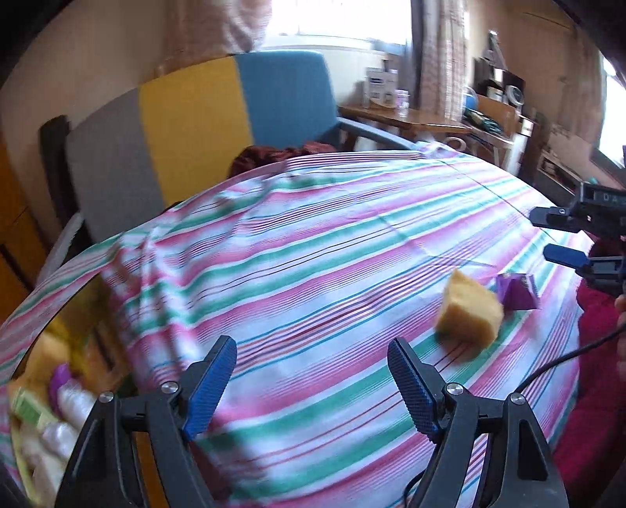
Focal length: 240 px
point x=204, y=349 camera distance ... 20.1 cm
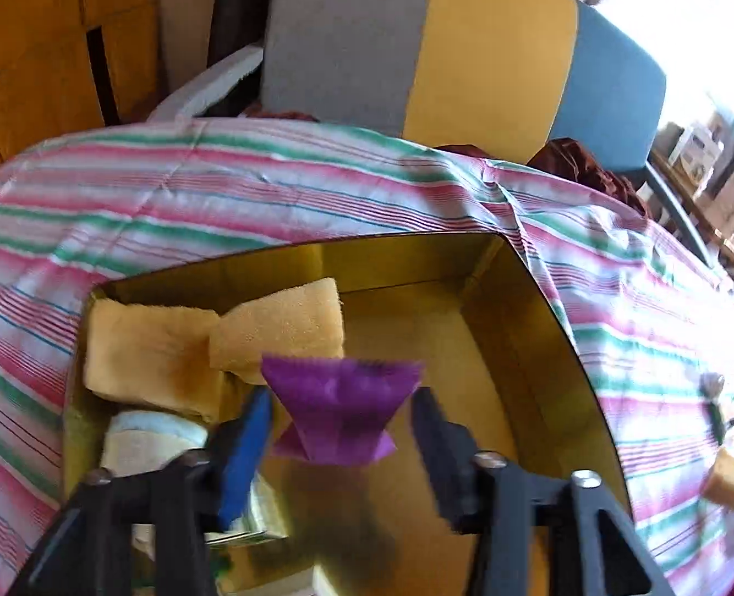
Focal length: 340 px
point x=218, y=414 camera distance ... 15.5 cm
